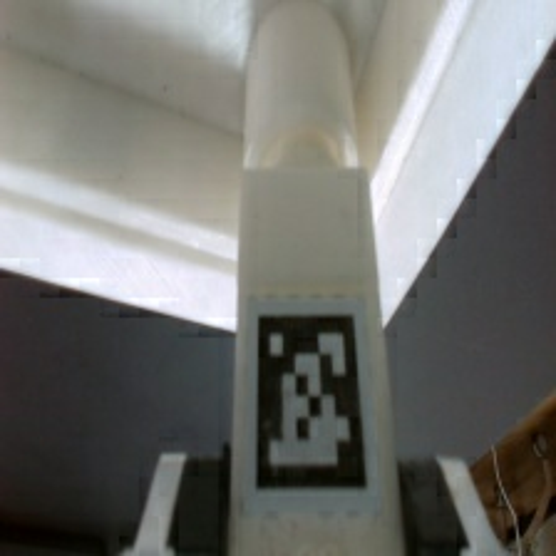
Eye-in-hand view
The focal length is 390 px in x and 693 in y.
Checking the spot at x=21, y=301 against the spot at x=207, y=378, the one with less depth is the spot at x=21, y=301.
In this photo, of the spot at x=433, y=343 and the spot at x=445, y=445, the more distant one is the spot at x=445, y=445.
The estimated depth of the spot at x=68, y=323 from the camera is 194 millimetres.
The spot at x=184, y=254 and the spot at x=160, y=313 differ in depth, and the closer of them is the spot at x=184, y=254.
distance from the spot at x=68, y=323 to the spot at x=160, y=313 is roughly 46 millimetres
